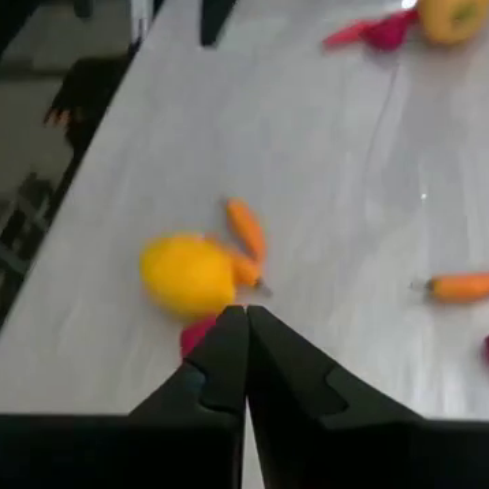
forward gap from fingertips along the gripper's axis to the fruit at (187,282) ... 14.5 cm.
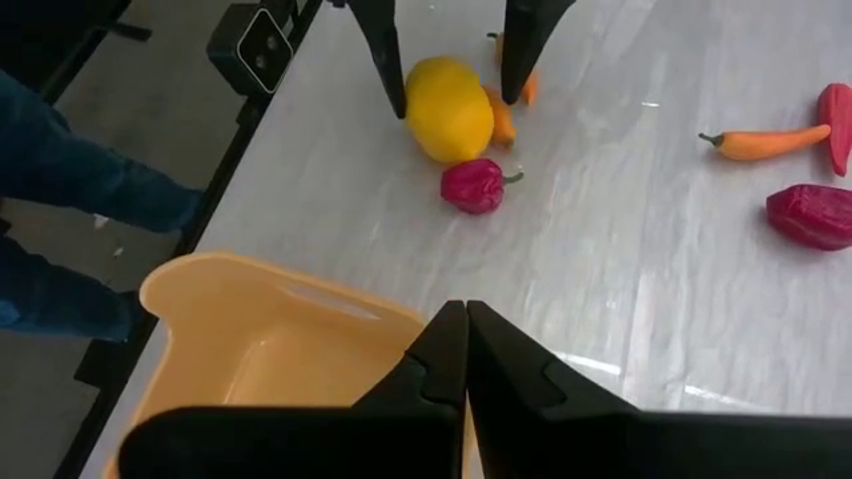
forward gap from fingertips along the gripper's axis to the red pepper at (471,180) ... 14.0 cm.
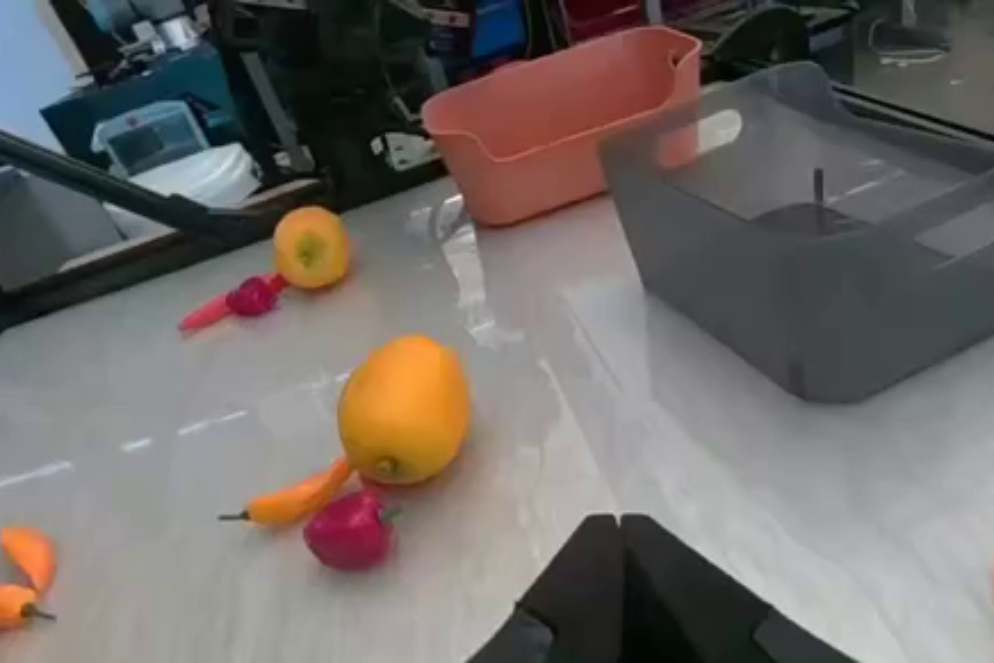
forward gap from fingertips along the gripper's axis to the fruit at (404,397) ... 19.6 cm.
